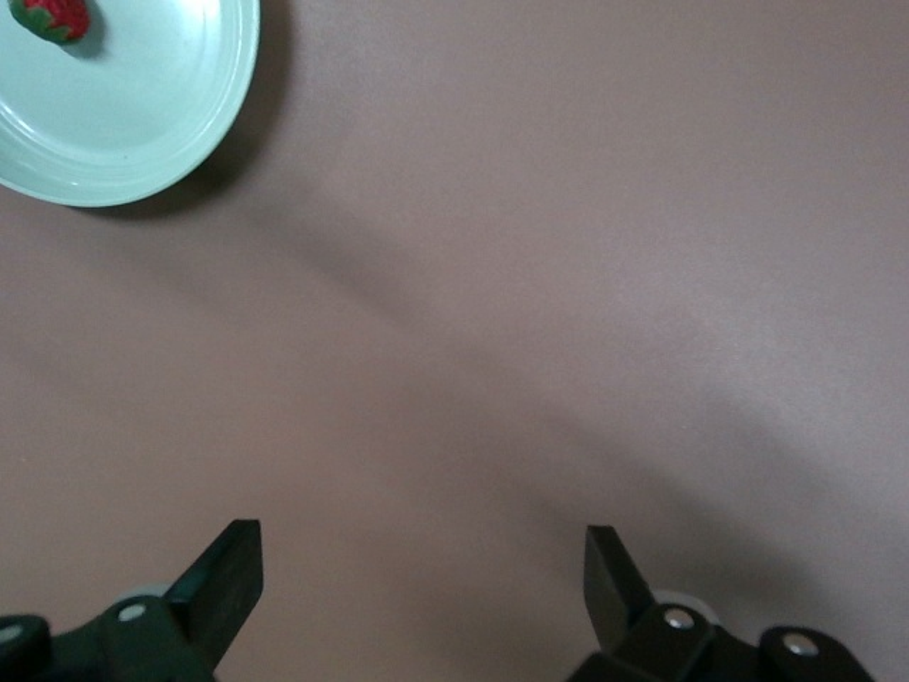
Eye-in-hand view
Input: Would the centre of the photo get closer to the small red strawberry near (x=71, y=24) if the small red strawberry near (x=71, y=24) were nudged slightly leftward?
Output: no
Input: Someone directly in front of the camera, looking back at it, wants to face the small red strawberry near (x=71, y=24). Should they turn right or left?
Output: right
Input: Within the frame, could more equal-width items be lined up side by side to the right of the plate near (x=111, y=114) than to its left?
Output: yes
